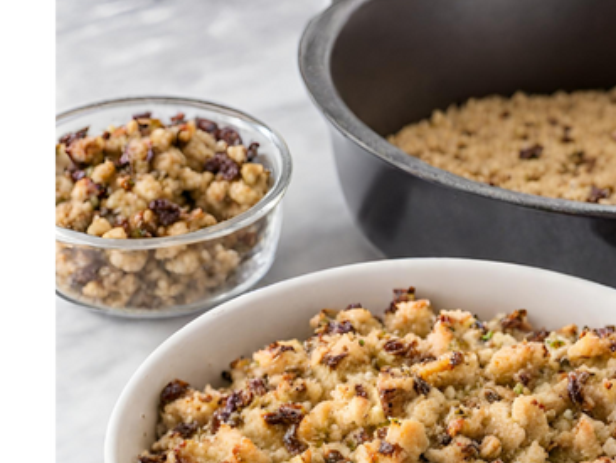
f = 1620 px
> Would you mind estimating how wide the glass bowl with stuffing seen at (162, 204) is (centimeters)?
The breadth of the glass bowl with stuffing seen at (162, 204) is about 10.6 cm.
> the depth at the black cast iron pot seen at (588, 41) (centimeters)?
The black cast iron pot seen at (588, 41) lies at roughly 86.6 cm from the camera.
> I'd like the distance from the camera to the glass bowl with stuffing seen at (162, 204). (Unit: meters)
Looking through the camera, the glass bowl with stuffing seen at (162, 204) is about 0.685 m away.
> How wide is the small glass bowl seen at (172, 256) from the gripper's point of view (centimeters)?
Side to side, the width of the small glass bowl seen at (172, 256) is about 11.4 cm.
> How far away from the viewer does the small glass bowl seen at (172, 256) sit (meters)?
Relative to the camera, the small glass bowl seen at (172, 256) sits at a depth of 0.683 m.
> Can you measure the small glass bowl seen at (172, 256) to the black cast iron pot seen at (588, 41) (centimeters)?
distance from the small glass bowl seen at (172, 256) to the black cast iron pot seen at (588, 41) is roughly 29.0 cm
